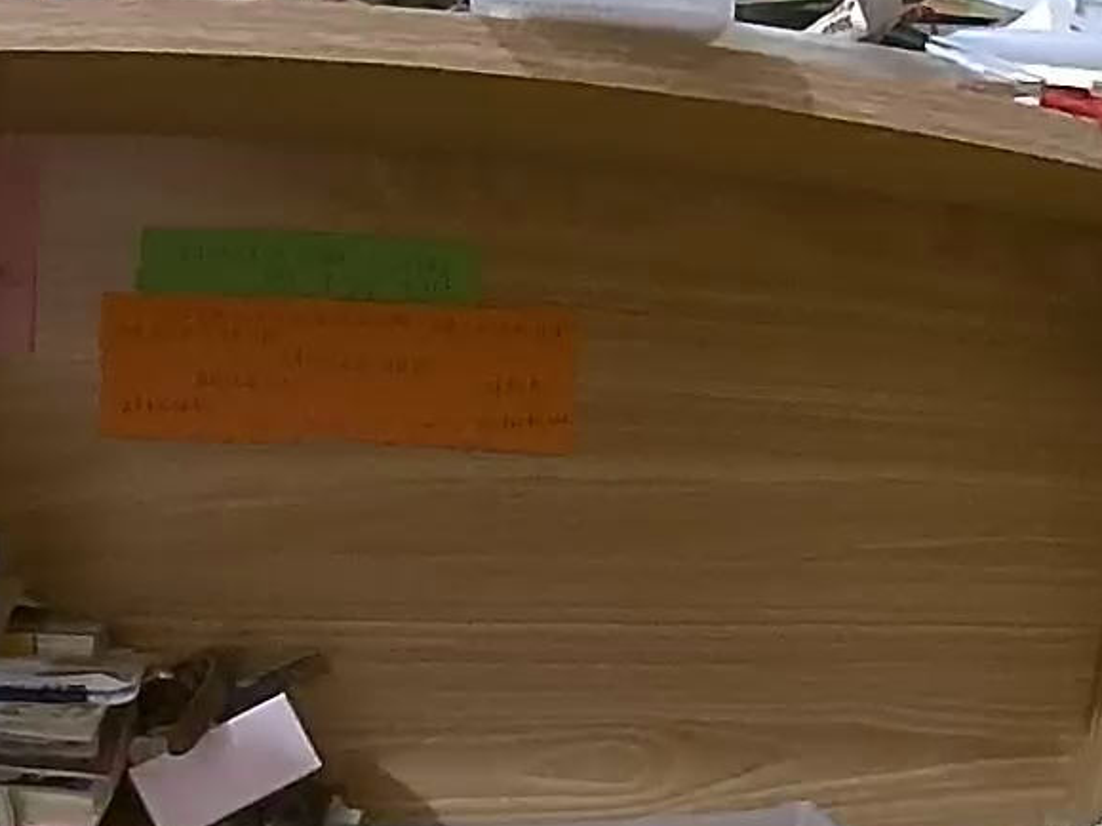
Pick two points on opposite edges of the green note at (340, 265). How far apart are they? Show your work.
Physical size: about 14.6 cm
Endpoints: (140, 258), (479, 271)
Size in pixels = sqrt((479 - 140)^2 + (271 - 258)^2) = 339 px
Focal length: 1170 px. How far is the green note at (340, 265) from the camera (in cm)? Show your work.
Distance = focal length * physical size / size in pixels = 1170 * 14.6 / 339 = 50.4 cm
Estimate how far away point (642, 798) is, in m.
0.579
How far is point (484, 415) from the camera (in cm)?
51.0
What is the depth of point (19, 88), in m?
0.298
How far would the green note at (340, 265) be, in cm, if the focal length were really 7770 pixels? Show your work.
Distance = focal length * physical size / size in pixels = 7770 * 14.6 / 339 = 334.6 cm
